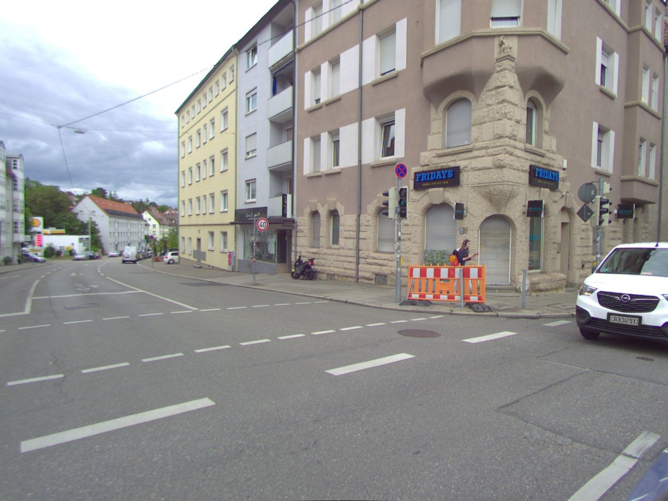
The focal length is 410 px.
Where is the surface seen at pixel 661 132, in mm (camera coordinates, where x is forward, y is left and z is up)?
(20151, -16302, 5627)

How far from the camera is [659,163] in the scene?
20.1 meters

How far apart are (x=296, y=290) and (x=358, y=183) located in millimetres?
5196

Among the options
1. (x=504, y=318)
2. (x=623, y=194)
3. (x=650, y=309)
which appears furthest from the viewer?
(x=623, y=194)

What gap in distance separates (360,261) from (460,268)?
7039 mm

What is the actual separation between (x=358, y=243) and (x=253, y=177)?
11.4m

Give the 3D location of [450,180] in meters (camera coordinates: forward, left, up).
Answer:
(13.58, -3.86, 2.23)

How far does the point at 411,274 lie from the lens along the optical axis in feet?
37.9

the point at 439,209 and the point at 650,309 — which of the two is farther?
the point at 439,209

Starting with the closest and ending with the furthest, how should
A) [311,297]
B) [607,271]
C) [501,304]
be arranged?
1. [607,271]
2. [501,304]
3. [311,297]

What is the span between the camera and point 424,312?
10448mm

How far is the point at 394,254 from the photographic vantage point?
15.8m

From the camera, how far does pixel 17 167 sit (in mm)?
55485

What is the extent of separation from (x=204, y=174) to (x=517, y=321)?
31.8 metres

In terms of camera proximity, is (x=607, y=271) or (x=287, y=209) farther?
(x=287, y=209)

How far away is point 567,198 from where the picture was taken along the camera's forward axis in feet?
48.6

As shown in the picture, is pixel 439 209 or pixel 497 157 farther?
pixel 439 209

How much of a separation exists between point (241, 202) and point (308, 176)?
8.99 meters

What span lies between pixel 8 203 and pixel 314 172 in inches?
2085

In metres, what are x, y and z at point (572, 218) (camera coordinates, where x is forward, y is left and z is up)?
(15.74, -9.20, 1.19)

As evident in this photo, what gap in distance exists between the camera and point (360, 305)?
1182 centimetres

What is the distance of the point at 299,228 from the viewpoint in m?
21.3

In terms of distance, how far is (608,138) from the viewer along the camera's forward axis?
17.6 m
